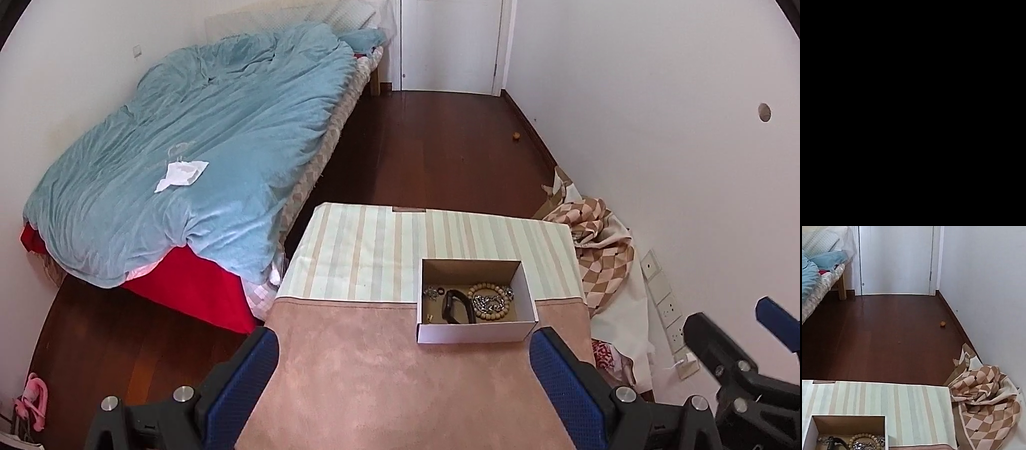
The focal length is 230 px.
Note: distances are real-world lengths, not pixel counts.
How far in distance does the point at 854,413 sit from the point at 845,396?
0.238ft

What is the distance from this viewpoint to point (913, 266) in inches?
98.87

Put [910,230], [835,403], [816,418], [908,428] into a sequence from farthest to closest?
[910,230] → [835,403] → [908,428] → [816,418]

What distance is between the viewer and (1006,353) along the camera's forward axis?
1128 mm

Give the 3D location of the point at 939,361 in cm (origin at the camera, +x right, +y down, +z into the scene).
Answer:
(17.6, 16.0, 156.8)

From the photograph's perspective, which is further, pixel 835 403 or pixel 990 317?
pixel 990 317

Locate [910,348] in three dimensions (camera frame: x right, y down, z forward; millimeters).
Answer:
(-30, 76, 1687)

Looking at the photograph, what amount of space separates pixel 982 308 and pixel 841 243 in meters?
1.542

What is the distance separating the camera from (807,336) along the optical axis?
1767 millimetres

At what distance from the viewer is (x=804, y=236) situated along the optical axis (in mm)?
2016

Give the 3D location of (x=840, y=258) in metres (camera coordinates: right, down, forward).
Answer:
(-0.664, -0.788, 2.006)

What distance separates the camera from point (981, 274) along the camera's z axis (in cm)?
144.6

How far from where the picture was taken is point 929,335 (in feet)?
6.147

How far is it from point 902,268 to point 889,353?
1285 millimetres

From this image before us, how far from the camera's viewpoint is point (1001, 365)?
3.876 feet

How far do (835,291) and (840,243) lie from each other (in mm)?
641

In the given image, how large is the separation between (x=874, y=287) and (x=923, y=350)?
1.263 m

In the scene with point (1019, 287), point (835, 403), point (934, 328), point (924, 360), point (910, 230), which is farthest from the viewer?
point (910, 230)

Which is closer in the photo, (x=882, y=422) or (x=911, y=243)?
(x=882, y=422)

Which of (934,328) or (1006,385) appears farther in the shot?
(934,328)

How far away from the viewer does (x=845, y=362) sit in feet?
4.830

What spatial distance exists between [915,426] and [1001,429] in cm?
45.3

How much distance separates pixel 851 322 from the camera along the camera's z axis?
1990mm
